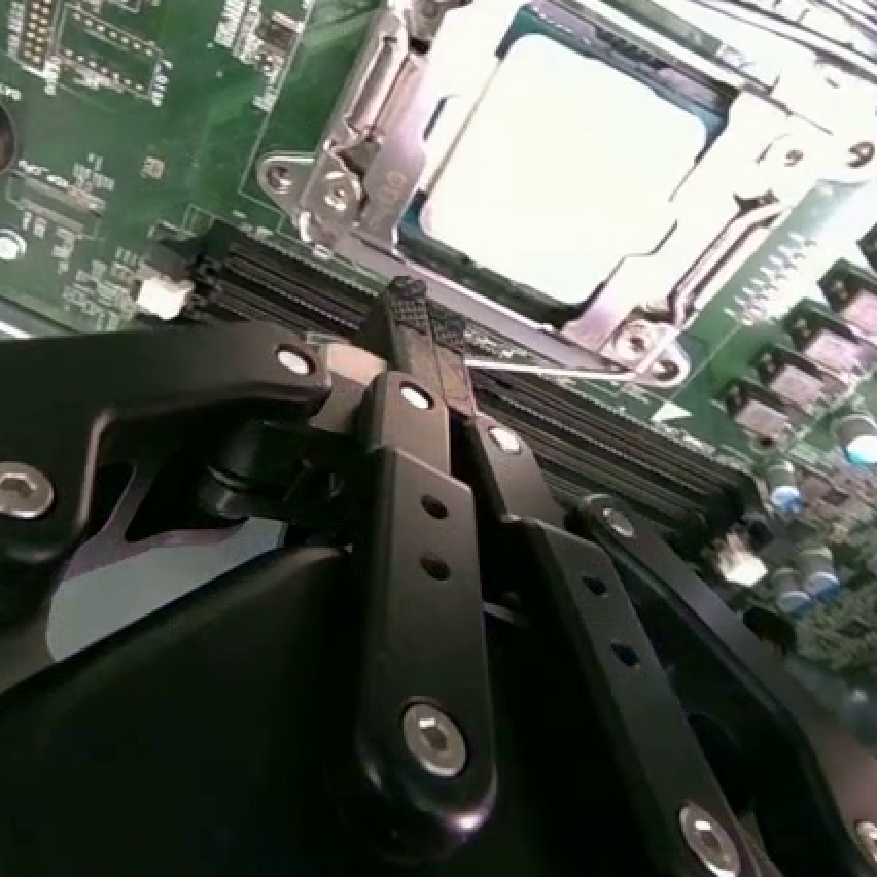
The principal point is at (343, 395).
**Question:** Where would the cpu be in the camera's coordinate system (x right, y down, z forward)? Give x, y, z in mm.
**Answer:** [42, -43, 149]

